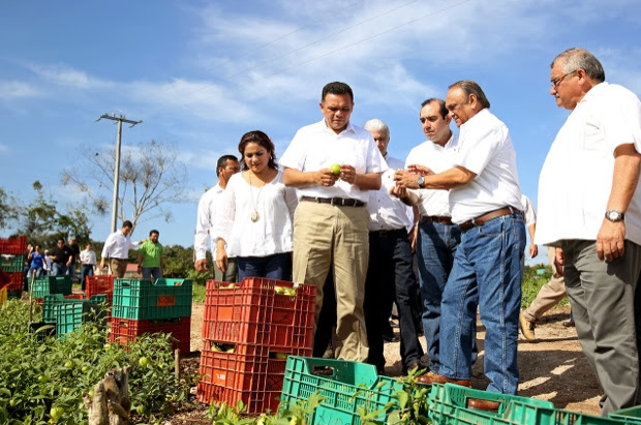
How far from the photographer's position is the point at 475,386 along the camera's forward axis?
521 cm

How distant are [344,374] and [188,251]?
28.7 m

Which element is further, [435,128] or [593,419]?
[435,128]

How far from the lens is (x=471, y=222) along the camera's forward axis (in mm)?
4336

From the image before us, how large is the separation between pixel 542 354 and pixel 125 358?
4004mm

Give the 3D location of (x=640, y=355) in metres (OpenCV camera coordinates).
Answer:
(2.21, 0.98, 4.34)

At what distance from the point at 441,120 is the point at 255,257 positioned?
200cm

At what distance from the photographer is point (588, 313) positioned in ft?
10.9

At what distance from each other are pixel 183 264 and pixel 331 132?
23.3 meters

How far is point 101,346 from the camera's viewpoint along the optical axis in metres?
5.40

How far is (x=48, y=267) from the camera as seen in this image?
918 inches

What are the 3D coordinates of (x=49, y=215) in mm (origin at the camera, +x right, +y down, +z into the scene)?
(-18691, 213, 43469)

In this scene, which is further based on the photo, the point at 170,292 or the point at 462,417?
the point at 170,292

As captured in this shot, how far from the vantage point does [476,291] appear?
442 centimetres

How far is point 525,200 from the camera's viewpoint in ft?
23.7

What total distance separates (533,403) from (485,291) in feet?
5.98

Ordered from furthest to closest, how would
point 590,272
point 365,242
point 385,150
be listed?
1. point 385,150
2. point 365,242
3. point 590,272

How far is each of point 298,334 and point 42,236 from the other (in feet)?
142

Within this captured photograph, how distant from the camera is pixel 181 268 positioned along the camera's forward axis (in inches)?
1064

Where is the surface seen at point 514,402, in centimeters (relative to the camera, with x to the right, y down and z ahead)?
(71, 69, 229)

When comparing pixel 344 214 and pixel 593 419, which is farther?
pixel 344 214

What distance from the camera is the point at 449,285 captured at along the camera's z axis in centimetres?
447

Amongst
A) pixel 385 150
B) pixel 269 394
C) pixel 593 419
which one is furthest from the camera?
pixel 385 150
